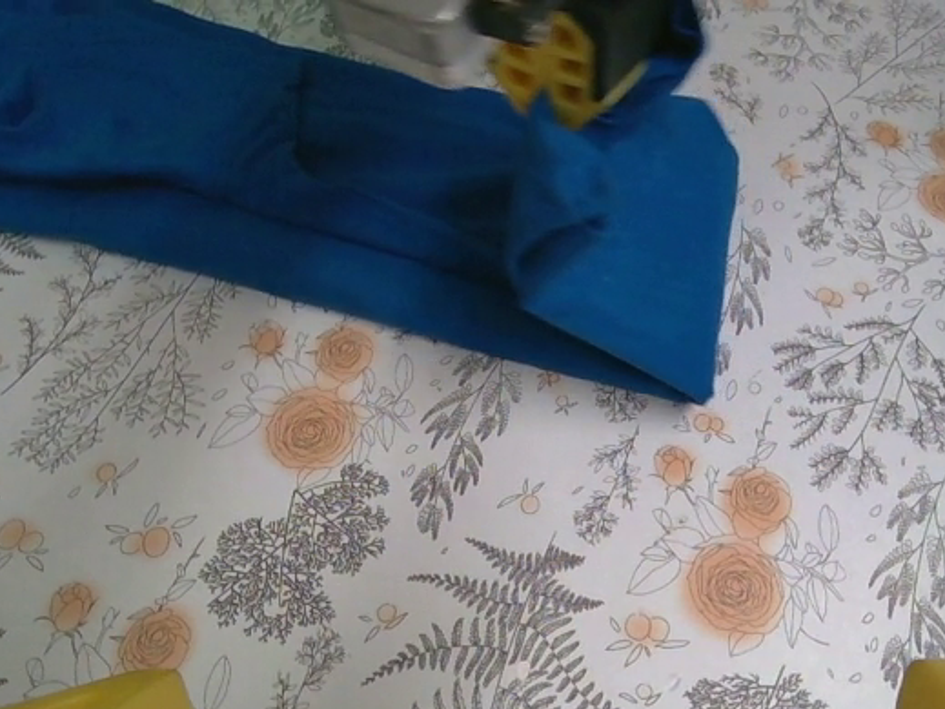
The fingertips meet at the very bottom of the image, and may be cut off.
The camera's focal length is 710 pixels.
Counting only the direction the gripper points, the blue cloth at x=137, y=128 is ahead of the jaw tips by 13.4 inches.
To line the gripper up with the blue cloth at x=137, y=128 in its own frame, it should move 8.4 inches left and 2.2 inches up.
